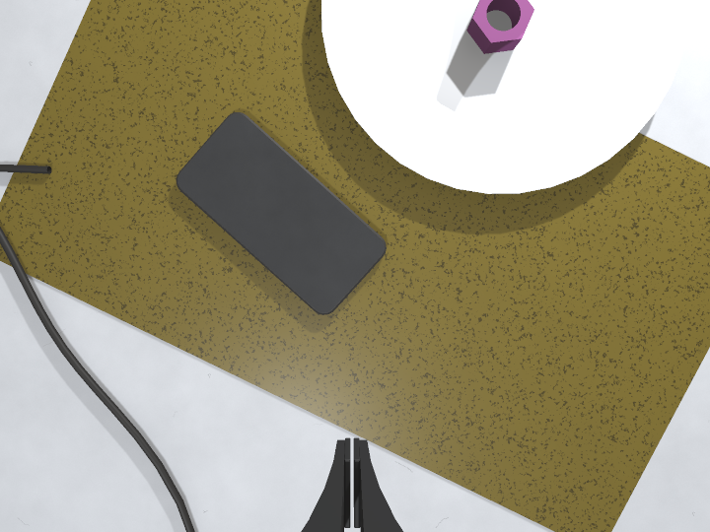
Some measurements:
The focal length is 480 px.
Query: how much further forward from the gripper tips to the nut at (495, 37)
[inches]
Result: The nut at (495, 37) is 8.3 inches ahead.
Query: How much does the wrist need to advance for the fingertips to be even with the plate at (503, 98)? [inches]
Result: Estimated 9.2 inches.
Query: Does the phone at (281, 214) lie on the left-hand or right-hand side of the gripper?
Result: That's left.
